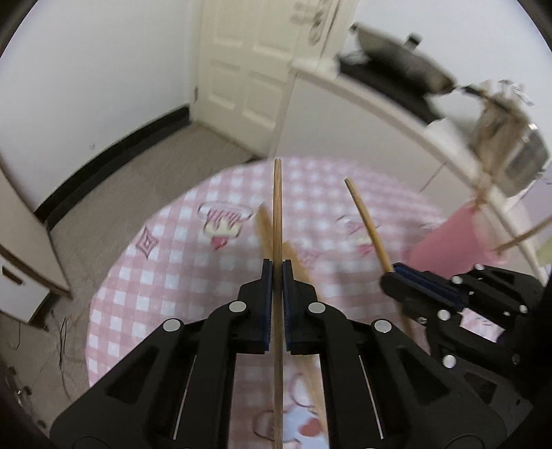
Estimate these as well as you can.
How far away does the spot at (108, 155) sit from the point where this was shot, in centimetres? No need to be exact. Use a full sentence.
The range from the camera to the spot at (108, 155) is 101 centimetres.
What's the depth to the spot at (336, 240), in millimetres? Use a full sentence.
The range from the camera to the spot at (336, 240) is 220 millimetres.
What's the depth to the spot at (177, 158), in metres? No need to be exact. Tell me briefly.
The depth of the spot at (177, 158) is 1.20 metres.
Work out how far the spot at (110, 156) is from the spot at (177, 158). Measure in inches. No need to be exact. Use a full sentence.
In the real scene, the spot at (110, 156) and the spot at (177, 158) are separated by 19 inches, point to point.
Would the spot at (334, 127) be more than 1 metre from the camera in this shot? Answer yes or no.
No.
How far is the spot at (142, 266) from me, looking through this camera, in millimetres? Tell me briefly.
The spot at (142, 266) sits 160 millimetres from the camera.
